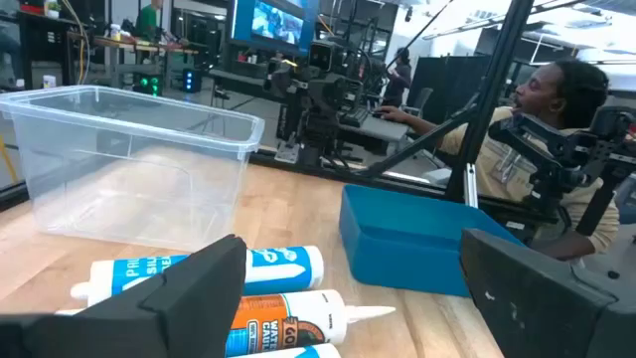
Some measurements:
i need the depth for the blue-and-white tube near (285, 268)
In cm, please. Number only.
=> 33.2
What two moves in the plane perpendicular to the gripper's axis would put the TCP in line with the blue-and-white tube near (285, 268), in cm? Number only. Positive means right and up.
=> [-4.7, -14.2]
